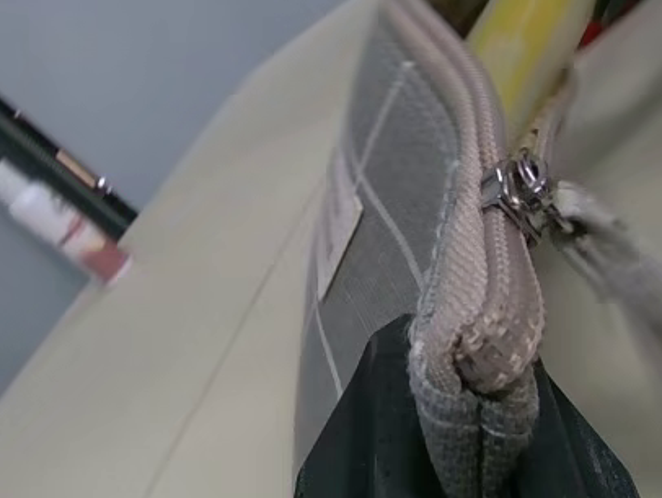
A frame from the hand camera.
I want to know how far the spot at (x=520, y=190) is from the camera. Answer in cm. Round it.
about 8 cm

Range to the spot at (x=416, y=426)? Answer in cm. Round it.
about 6 cm

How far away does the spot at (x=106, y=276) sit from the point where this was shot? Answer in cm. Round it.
about 60 cm

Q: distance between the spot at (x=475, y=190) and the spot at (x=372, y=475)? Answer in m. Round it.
about 0.04 m

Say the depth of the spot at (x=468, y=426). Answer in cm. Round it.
about 6 cm

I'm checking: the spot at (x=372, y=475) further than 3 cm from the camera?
yes

